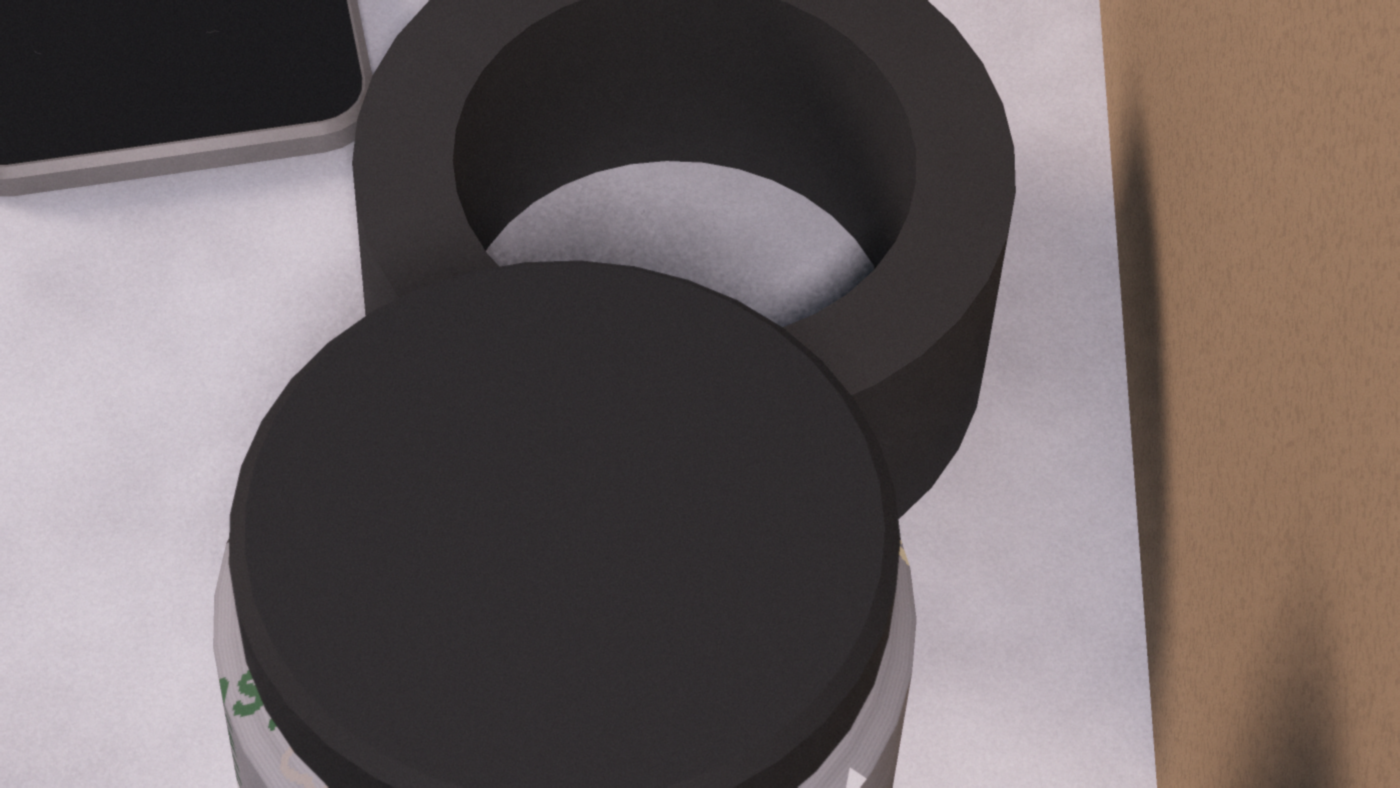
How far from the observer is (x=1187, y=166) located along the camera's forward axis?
0.51 m

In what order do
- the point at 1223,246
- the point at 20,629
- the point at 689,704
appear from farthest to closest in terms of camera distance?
the point at 20,629 → the point at 1223,246 → the point at 689,704

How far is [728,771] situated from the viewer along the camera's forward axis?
1.180ft

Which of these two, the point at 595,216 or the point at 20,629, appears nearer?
the point at 20,629

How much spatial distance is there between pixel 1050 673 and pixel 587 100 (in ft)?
0.43

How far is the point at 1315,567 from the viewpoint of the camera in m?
0.41

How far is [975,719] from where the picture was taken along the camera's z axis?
52.9 centimetres

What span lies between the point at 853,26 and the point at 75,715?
172mm

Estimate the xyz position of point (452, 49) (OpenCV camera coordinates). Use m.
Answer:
(-0.041, -0.058, 0.545)

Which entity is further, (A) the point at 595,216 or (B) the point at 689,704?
(A) the point at 595,216

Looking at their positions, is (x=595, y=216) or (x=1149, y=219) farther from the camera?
(x=595, y=216)

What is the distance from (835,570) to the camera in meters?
0.37

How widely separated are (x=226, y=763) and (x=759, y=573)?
172 mm

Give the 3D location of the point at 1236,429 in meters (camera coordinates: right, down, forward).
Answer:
(0.076, 0.005, 0.463)

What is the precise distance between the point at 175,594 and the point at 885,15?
154mm

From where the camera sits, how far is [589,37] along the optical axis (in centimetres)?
56.1

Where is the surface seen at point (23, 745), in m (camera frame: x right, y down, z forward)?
(-0.108, 0.056, 0.521)

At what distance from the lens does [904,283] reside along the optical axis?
51.9cm

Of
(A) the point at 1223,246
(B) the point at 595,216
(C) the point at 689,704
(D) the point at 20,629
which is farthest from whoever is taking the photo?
(B) the point at 595,216

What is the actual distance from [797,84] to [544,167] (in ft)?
0.16

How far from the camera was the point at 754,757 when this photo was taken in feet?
1.18

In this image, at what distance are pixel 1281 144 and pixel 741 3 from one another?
144mm

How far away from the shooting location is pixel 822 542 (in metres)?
0.38
